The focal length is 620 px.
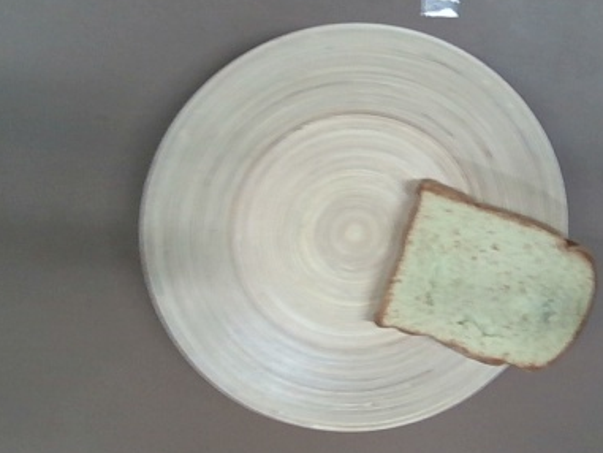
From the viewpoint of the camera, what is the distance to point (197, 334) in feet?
1.501

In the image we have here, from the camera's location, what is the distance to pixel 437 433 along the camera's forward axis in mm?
521

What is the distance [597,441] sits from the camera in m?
0.525

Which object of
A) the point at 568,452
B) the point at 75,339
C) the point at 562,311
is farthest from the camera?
the point at 568,452

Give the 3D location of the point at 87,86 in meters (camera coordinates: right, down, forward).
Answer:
(-0.146, -0.096, 0.437)

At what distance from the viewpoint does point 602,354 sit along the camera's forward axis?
0.501 metres

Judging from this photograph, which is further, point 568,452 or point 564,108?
point 568,452

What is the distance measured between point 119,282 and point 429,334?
0.785 ft

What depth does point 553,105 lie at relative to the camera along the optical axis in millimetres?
445

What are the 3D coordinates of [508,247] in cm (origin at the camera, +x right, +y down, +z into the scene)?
(14.7, 1.5, 42.5)

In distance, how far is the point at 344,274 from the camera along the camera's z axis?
47.3 cm

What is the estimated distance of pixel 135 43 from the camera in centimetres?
43.0

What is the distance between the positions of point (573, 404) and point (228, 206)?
34.3 centimetres

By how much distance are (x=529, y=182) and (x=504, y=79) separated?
7.7cm

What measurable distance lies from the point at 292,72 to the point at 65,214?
19.7 cm

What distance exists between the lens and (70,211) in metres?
0.462

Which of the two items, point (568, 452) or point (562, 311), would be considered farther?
point (568, 452)

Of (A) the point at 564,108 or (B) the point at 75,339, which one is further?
(B) the point at 75,339

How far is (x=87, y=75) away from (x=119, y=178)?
73mm

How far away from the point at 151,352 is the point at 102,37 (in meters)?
0.238

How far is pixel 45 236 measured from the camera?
0.466 m

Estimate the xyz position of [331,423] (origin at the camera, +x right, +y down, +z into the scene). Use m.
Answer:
(0.024, 0.155, 0.475)

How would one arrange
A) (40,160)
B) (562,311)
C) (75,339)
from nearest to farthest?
(562,311) → (40,160) → (75,339)
